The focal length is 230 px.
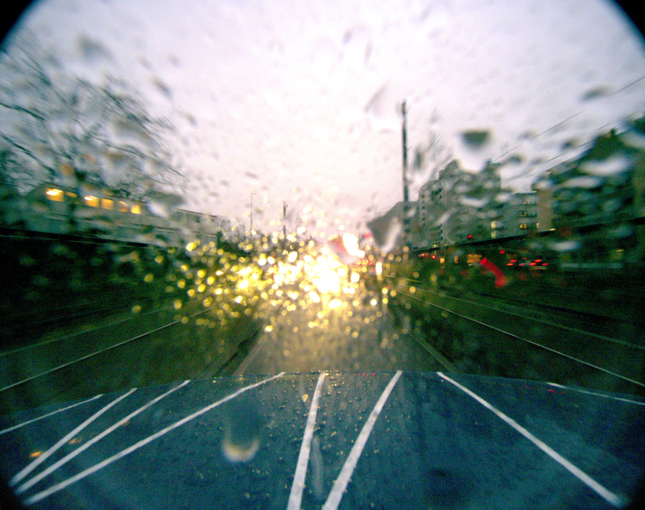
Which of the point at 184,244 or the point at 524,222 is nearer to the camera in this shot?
the point at 184,244

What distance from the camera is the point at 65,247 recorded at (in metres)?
9.76

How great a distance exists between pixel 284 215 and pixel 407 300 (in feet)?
36.0

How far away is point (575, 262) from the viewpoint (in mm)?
34873

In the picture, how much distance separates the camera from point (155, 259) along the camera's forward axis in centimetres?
1463

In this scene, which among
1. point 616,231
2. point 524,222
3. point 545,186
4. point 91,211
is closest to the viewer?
point 91,211

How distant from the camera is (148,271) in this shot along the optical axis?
1424 cm

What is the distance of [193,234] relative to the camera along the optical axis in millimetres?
31805

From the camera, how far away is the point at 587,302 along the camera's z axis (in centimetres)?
626

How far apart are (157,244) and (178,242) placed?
2525 millimetres

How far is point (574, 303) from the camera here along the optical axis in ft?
20.7

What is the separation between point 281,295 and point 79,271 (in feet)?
30.0

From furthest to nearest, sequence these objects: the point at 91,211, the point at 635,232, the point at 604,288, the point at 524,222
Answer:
1. the point at 524,222
2. the point at 635,232
3. the point at 91,211
4. the point at 604,288

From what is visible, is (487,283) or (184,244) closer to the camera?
(487,283)

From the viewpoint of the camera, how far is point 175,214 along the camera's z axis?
97.4 ft

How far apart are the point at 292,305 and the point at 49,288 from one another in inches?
393

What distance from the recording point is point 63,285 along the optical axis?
9.53 meters

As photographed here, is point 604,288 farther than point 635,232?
No

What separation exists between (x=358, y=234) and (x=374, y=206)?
10.1 metres

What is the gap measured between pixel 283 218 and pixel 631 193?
41352 mm

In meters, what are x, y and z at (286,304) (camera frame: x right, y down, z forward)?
(-1.38, 1.73, 8.41)

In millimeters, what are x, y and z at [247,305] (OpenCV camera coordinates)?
(-2448, 1543, 7307)

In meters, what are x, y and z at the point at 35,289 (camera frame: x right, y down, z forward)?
(-11.04, 1.22, 8.66)
